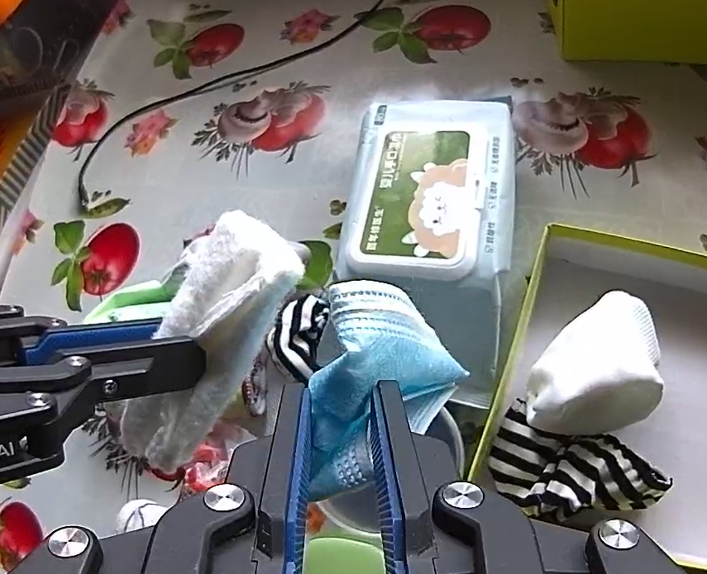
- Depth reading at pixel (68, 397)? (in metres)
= 0.124
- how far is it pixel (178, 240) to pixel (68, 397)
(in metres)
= 0.267
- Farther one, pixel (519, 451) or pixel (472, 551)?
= pixel (519, 451)
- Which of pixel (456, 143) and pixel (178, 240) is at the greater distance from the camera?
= pixel (178, 240)
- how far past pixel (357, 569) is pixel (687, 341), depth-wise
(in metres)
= 0.047
